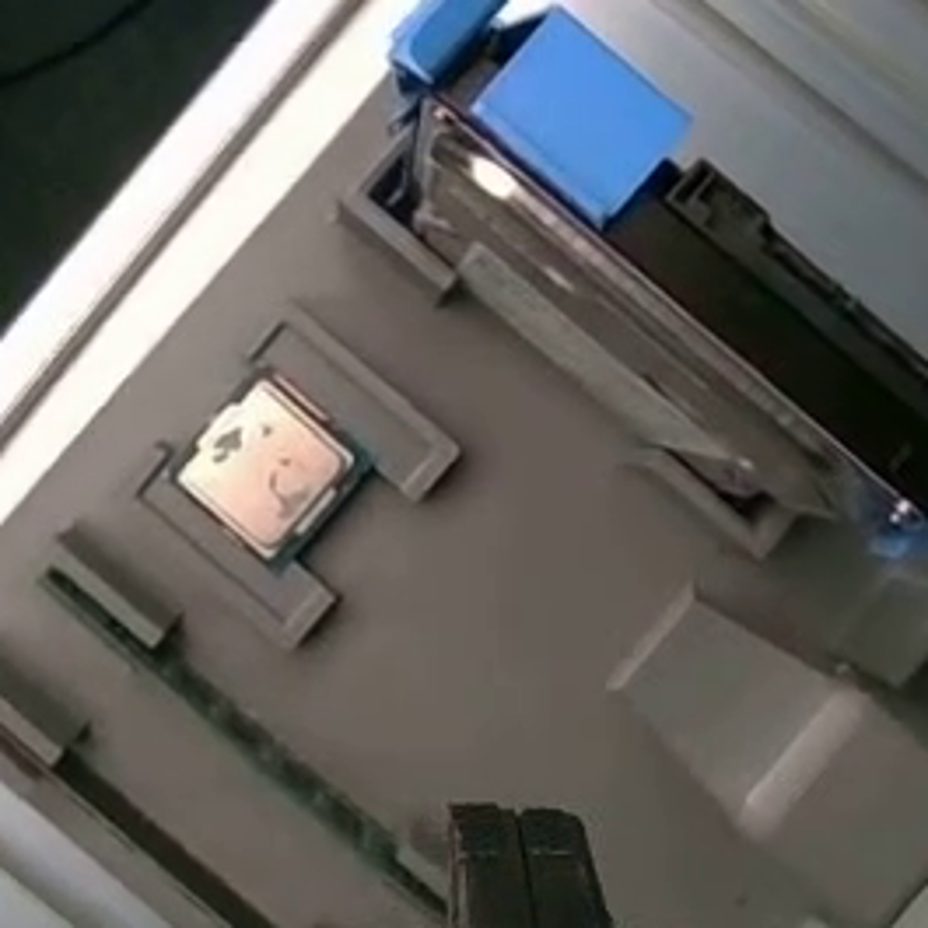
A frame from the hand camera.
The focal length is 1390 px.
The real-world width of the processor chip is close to four centimetres.
